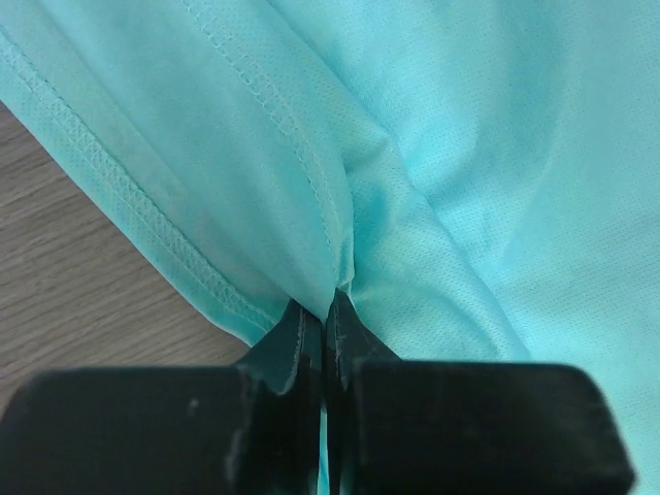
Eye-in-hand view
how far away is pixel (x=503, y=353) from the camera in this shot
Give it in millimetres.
Roughly 148 millimetres.

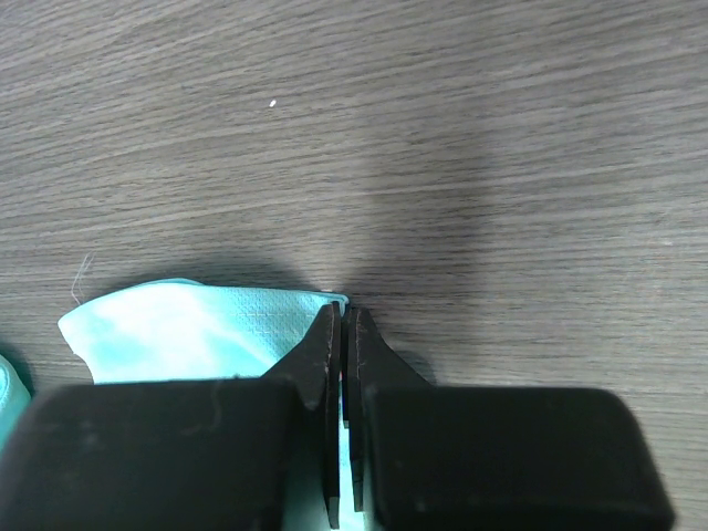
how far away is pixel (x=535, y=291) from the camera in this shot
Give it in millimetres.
Roughly 128 millimetres.

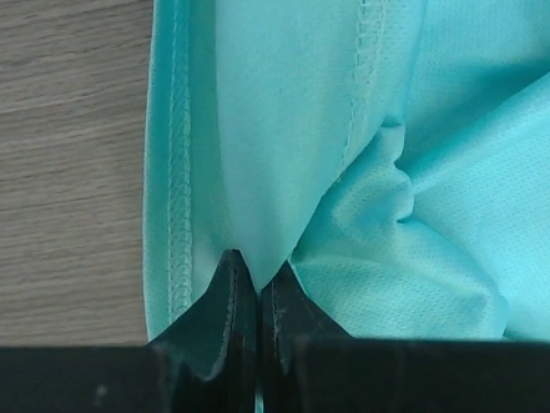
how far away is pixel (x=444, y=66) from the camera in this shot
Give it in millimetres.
Roughly 146 millimetres.

